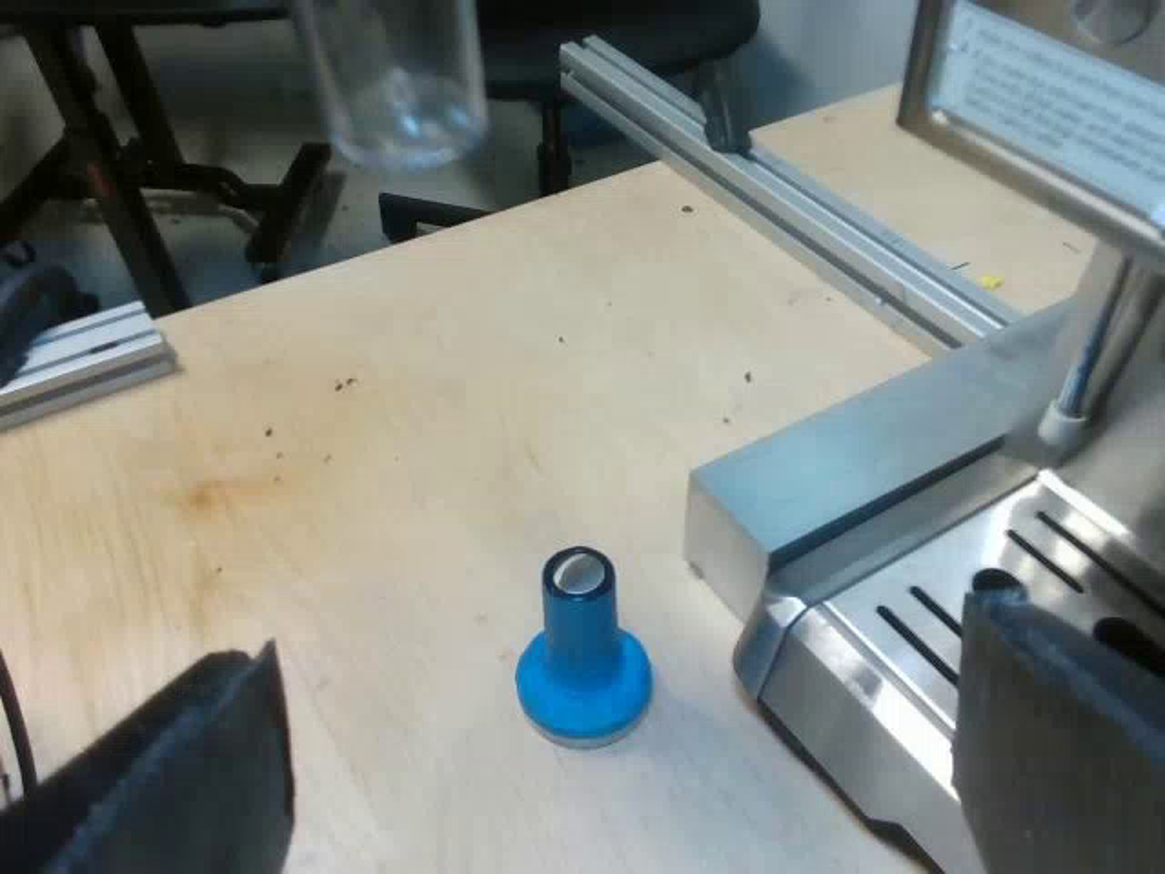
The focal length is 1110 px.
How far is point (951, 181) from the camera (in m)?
0.683
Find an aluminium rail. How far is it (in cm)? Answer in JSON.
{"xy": [781, 181], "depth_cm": 63.6}
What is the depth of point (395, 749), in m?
0.401
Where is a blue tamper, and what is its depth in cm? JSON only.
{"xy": [583, 656], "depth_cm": 38.5}
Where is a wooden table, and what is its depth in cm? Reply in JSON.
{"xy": [364, 454], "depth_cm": 51.4}
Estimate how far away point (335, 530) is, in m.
0.480
